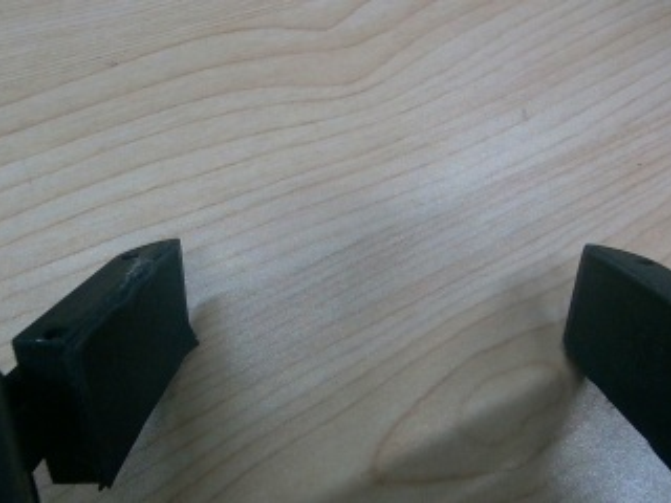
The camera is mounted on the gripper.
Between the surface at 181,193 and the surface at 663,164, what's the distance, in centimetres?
12.9 cm.
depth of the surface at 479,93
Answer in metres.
0.133 m.
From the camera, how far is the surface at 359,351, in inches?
3.9 in.
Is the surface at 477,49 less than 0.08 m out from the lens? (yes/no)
No.
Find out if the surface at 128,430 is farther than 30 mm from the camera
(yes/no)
Yes.
